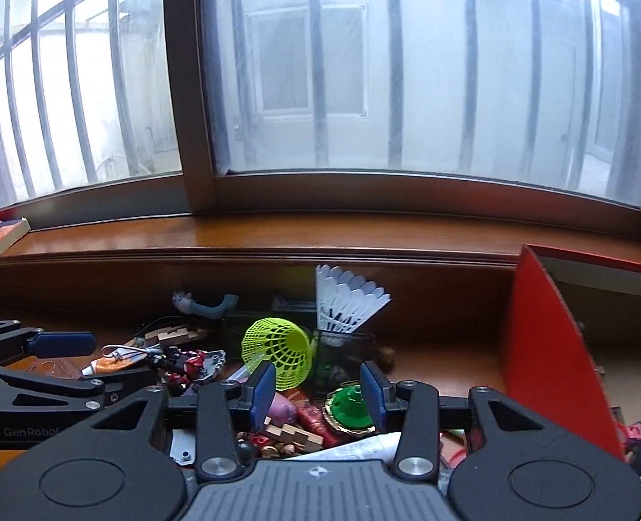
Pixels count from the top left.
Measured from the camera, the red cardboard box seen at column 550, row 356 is 20.4 cm away.
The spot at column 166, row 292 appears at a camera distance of 35.1 cm.
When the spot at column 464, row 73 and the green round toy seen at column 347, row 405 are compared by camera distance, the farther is the spot at column 464, row 73.
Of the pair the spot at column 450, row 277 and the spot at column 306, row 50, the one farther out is the spot at column 306, row 50.
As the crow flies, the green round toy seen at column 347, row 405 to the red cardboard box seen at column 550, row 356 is 16.3 cm.
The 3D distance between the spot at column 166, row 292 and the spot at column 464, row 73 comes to 51.2 cm.
